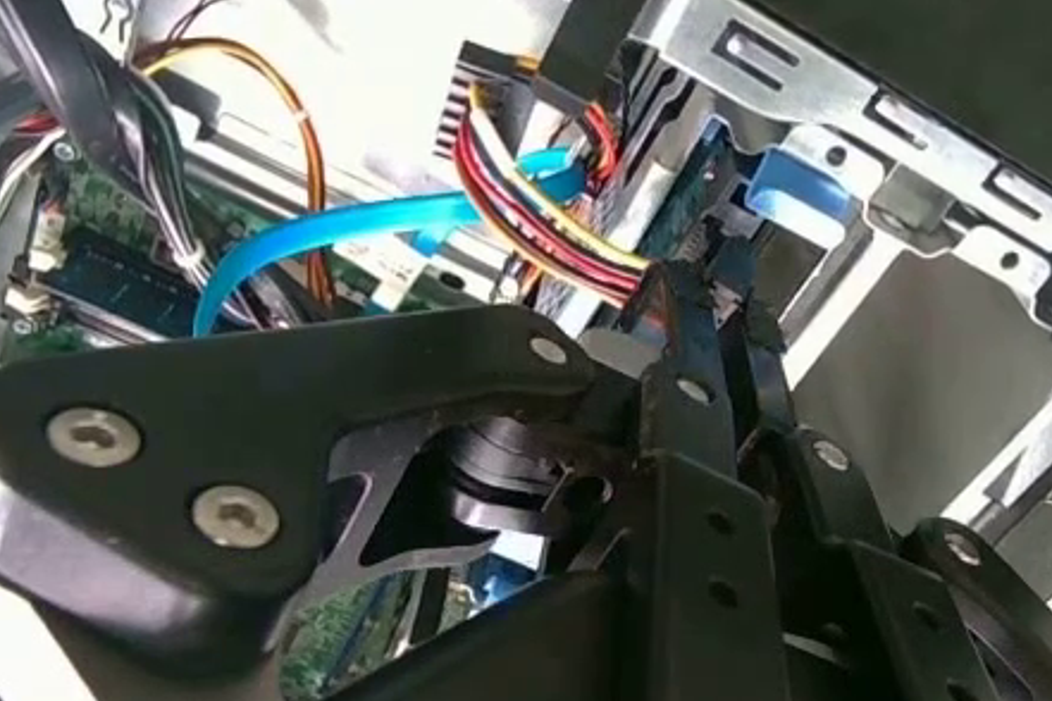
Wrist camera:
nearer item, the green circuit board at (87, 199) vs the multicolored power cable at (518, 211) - the multicolored power cable
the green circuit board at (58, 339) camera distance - 333 millimetres
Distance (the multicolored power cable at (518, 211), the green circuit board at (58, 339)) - 252 millimetres
